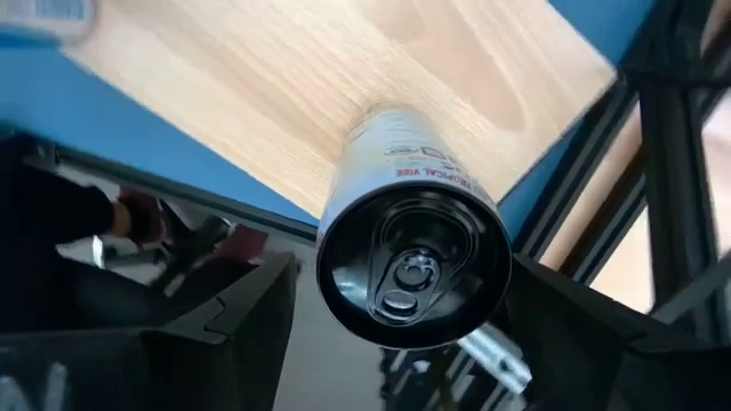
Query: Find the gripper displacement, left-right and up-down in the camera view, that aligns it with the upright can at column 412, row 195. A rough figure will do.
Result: Move the gripper 0 in right and 1 in up.
